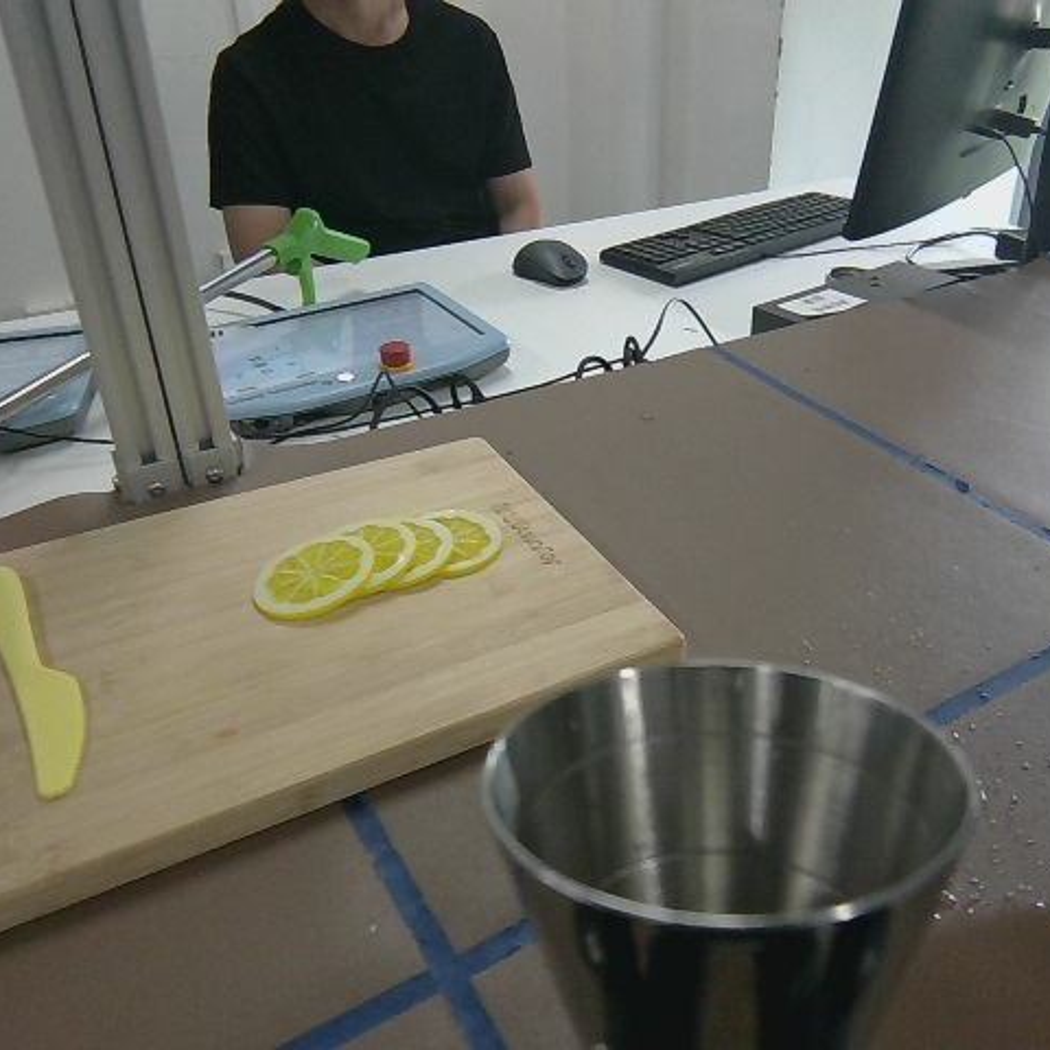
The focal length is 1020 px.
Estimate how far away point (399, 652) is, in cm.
45.5
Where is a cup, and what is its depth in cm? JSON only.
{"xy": [729, 836], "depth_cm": 16.1}
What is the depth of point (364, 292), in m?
1.118
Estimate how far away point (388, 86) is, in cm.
127.6
